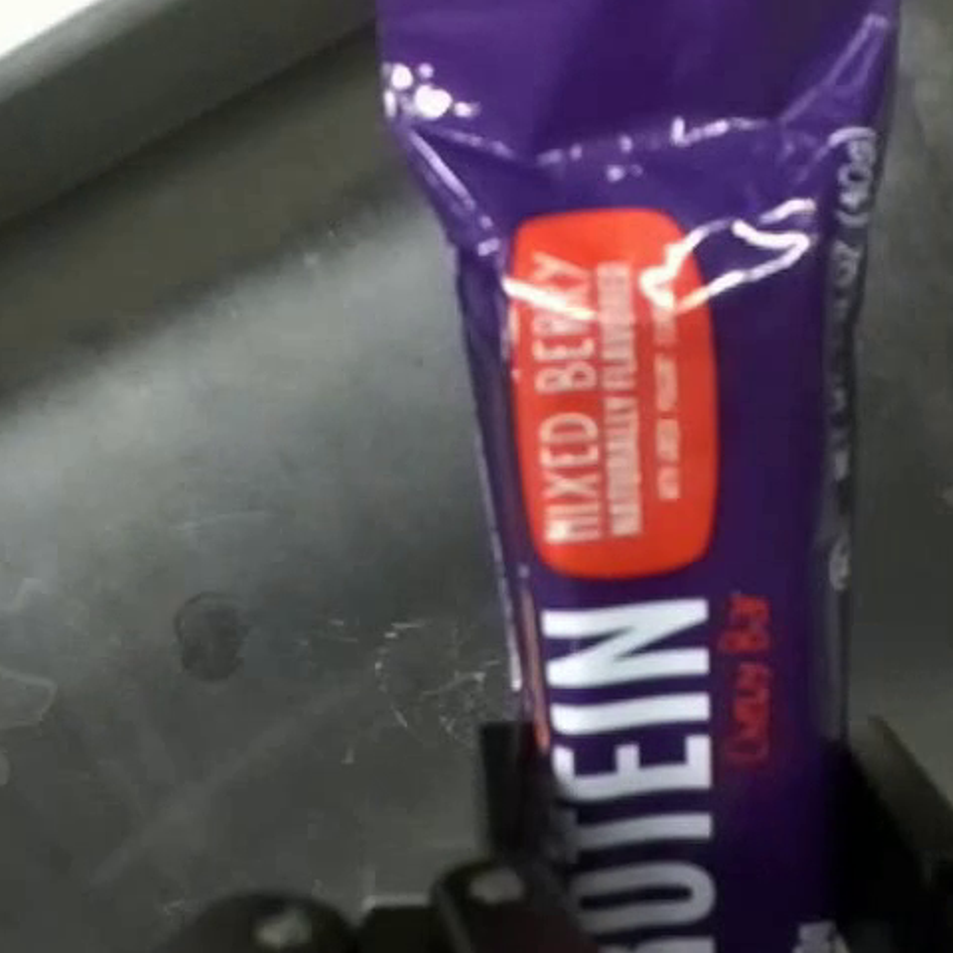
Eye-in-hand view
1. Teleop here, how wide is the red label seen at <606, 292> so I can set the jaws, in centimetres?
1.9 centimetres
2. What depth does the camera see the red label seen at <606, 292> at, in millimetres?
130 millimetres
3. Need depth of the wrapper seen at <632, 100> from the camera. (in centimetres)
12.6 centimetres
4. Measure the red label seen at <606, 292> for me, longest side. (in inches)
1.3 inches
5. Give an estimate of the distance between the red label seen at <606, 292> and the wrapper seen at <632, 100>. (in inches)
0.6 inches
